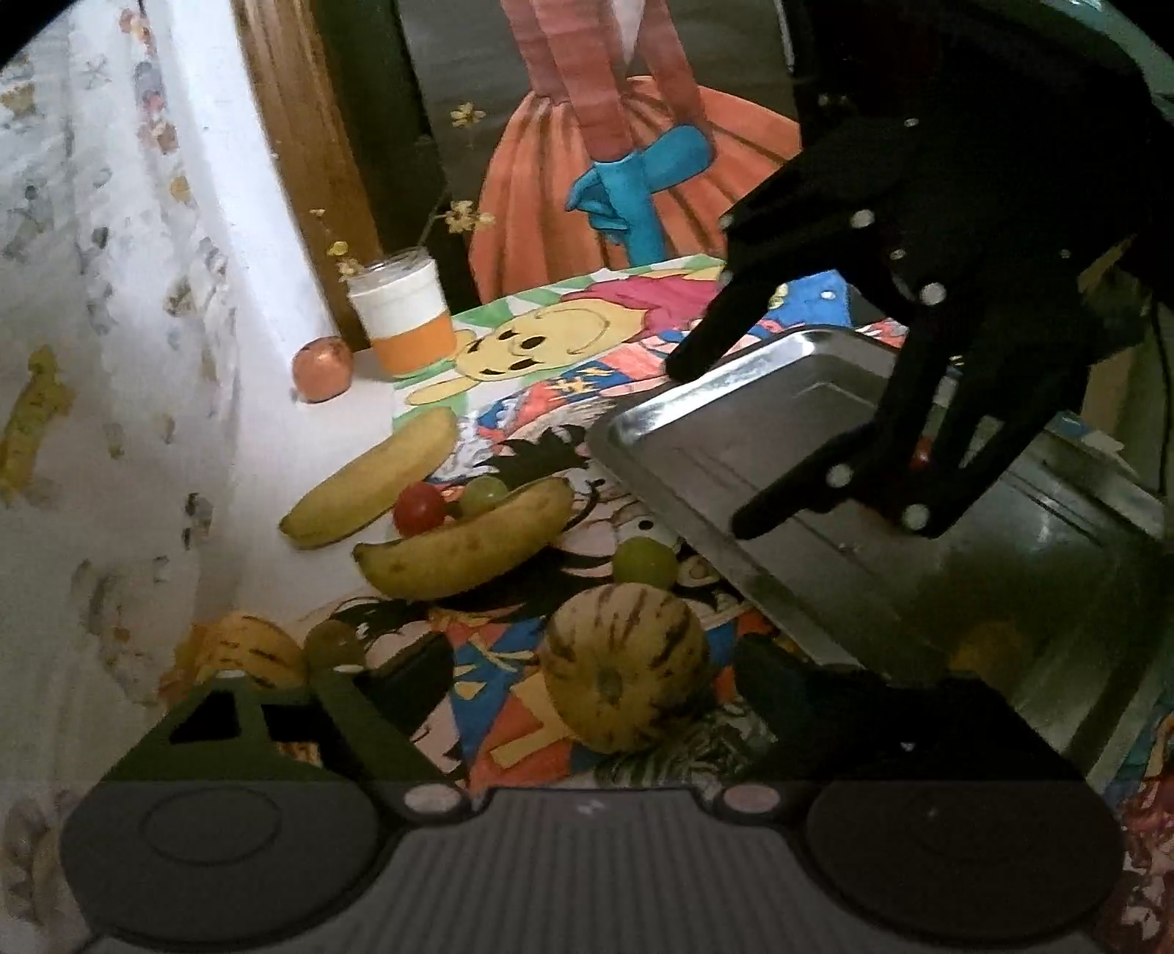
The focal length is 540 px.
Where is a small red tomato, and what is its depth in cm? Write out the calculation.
Pixel: (417, 511)
Endpoints: (392, 518), (443, 498)
Size in the image = √((443 − 392)² + (518 − 498)²) = 55 px
Physical size ≈ 2.9 cm
Depth = focal length × physical size ÷ size in the image = 540 × 2.9 ÷ 55 = 28.5 cm
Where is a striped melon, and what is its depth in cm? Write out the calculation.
Pixel: (625, 650)
Endpoints: (603, 586), (651, 745)
Size in the image = √((651 − 603)² + (745 − 586)²) = 166 px
Physical size ≈ 4.9 cm
Depth = focal length × physical size ÷ size in the image = 540 × 4.9 ÷ 166 = 15.9 cm
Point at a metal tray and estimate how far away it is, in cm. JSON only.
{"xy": [1049, 581], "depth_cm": 17.0}
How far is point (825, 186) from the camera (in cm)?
15.7
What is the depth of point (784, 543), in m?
0.227
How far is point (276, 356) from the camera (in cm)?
48.9
